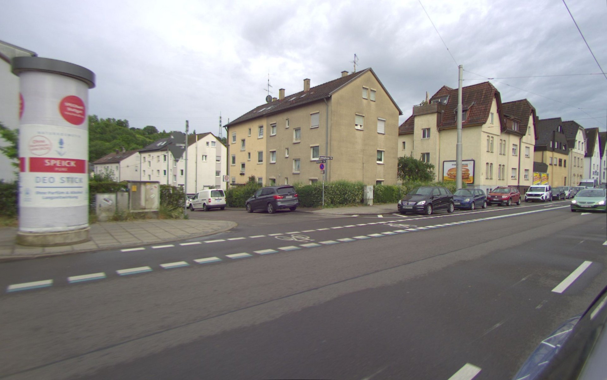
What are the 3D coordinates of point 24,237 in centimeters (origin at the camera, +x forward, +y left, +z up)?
(725, 634, -115)

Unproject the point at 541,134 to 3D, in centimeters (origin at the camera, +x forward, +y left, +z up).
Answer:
(5425, -4185, 867)

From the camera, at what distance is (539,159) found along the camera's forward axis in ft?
174

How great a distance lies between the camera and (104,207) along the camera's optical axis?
11.4 m

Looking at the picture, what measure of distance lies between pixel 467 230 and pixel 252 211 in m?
13.4

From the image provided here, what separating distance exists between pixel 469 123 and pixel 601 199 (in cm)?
1939

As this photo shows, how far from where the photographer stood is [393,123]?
97.8ft

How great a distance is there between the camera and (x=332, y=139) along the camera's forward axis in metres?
25.0

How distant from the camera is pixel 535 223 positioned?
1331 cm

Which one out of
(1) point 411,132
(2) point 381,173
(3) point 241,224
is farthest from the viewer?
(1) point 411,132

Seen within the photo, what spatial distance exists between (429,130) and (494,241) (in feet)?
115

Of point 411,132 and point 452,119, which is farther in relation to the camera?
point 411,132

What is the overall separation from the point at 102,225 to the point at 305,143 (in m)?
19.3

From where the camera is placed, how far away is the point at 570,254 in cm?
717

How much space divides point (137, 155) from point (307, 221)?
3059 inches

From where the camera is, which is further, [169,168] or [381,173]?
[169,168]

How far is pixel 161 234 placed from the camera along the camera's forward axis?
938 centimetres

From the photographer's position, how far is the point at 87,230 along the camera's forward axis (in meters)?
9.35

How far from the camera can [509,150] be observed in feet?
136

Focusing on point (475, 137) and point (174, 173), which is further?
point (174, 173)

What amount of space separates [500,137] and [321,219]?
35.5 meters

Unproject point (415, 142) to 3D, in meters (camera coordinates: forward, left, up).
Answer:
(42.20, -15.63, 5.61)

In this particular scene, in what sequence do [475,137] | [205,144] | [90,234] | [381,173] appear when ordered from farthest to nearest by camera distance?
[205,144], [475,137], [381,173], [90,234]
